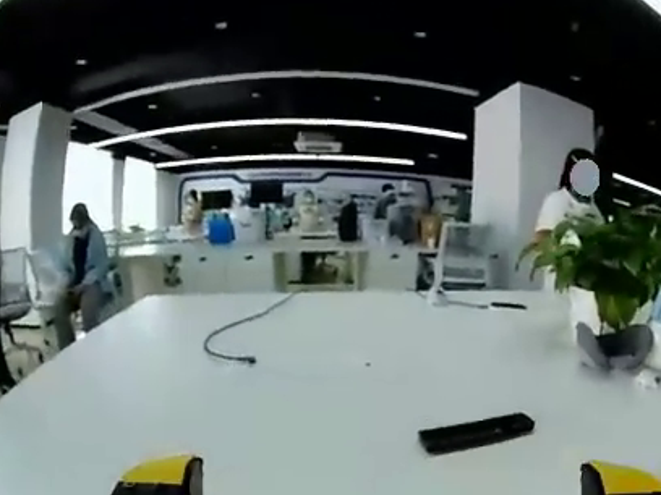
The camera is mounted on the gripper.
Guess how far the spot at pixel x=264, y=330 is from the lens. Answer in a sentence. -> The depth of the spot at pixel x=264, y=330 is 765 millimeters.
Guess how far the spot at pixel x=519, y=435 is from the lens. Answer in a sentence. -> The depth of the spot at pixel x=519, y=435 is 322 millimeters.
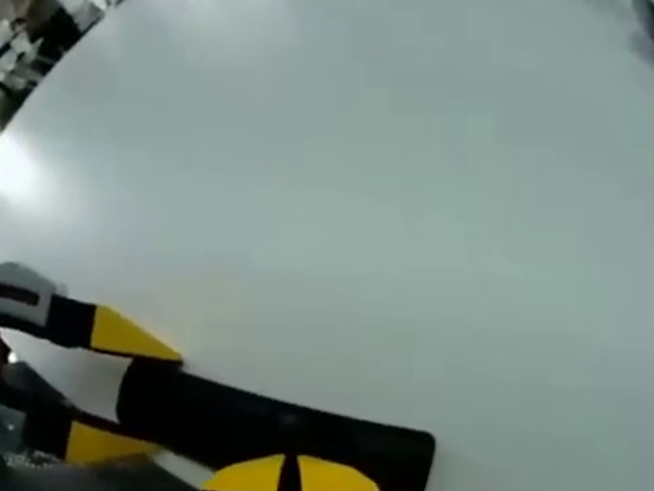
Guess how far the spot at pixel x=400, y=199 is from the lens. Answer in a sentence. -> The depth of the spot at pixel x=400, y=199 is 174 millimeters.
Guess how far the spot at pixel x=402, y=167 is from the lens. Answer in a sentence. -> The depth of the spot at pixel x=402, y=167 is 183 millimeters.
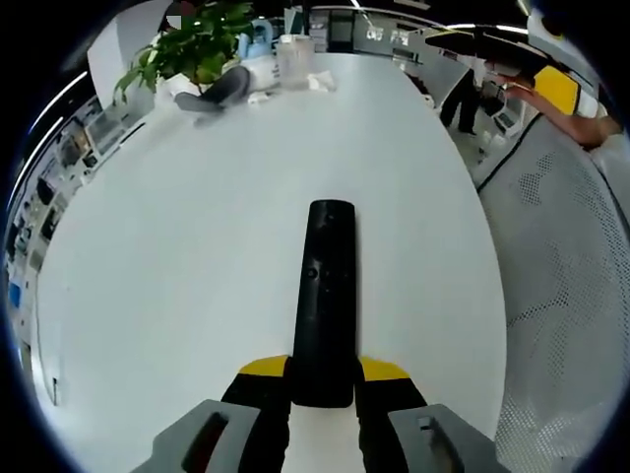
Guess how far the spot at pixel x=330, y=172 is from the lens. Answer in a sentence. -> The depth of the spot at pixel x=330, y=172 is 208 millimeters.
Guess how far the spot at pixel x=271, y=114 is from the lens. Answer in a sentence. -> The depth of the spot at pixel x=271, y=114 is 292 millimeters.
